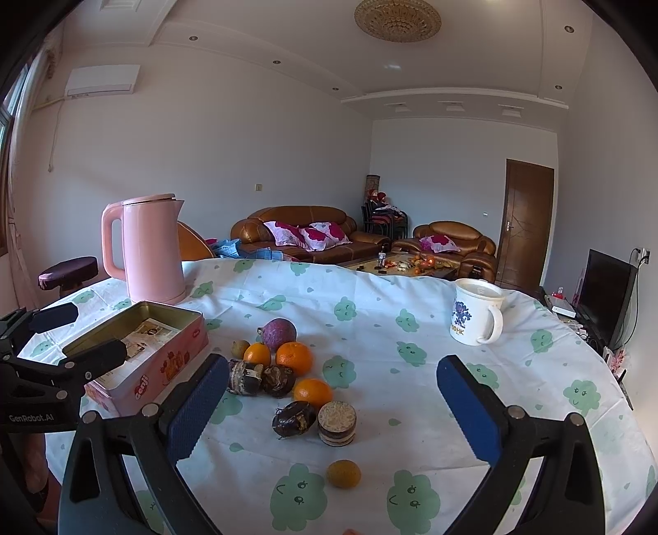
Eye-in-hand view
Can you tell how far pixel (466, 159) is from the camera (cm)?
343.8
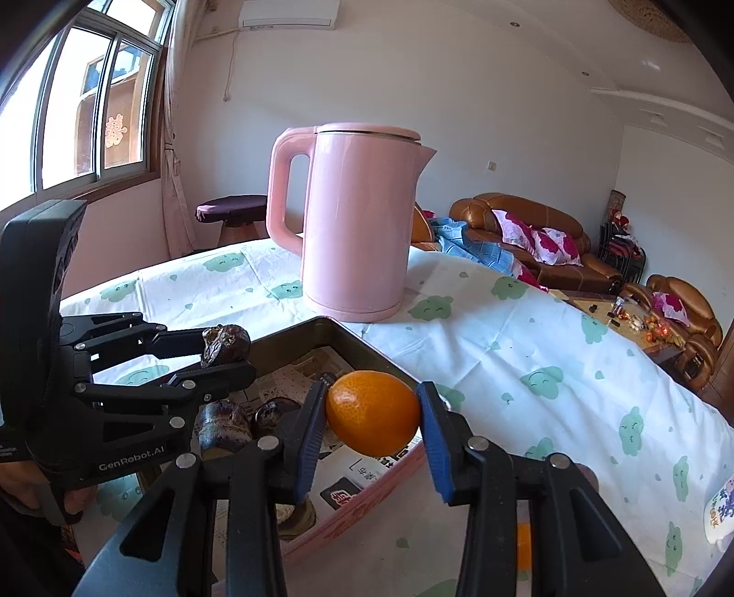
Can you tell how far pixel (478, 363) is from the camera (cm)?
29.8
